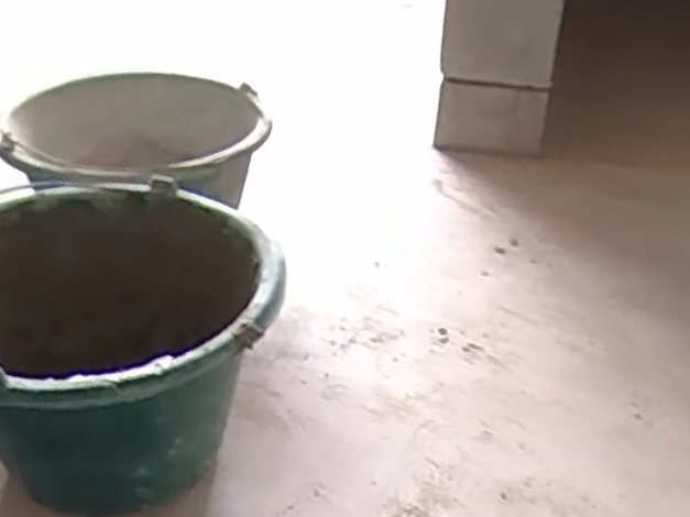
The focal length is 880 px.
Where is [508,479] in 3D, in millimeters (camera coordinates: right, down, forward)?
(133, 179, 702)

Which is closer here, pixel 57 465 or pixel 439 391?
pixel 57 465

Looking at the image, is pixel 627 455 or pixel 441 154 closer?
pixel 627 455

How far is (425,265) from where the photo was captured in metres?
0.958

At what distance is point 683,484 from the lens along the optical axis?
711mm

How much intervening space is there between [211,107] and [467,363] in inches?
14.08

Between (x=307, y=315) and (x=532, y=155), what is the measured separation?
1.496 ft

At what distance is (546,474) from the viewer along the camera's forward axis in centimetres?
70.1

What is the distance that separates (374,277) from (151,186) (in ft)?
1.007

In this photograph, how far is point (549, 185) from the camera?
3.616 feet

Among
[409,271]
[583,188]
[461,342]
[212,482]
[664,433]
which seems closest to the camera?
[212,482]

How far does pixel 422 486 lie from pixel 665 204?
60.4 cm

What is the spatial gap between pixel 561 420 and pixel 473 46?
46.9 cm

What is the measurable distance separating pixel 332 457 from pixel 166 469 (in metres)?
0.150

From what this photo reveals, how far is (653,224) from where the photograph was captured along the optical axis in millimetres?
1080

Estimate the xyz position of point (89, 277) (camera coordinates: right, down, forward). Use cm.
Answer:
(-21.6, 1.7, 75.1)

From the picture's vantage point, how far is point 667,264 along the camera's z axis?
1.075 metres

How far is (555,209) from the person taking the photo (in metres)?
1.108

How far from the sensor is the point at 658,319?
884 millimetres

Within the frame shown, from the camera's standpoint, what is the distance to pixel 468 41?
1027 mm

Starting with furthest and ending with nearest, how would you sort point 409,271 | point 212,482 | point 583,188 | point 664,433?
point 583,188 > point 409,271 > point 664,433 > point 212,482

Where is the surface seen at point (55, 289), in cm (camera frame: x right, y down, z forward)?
(-24.7, 2.7, 75.8)
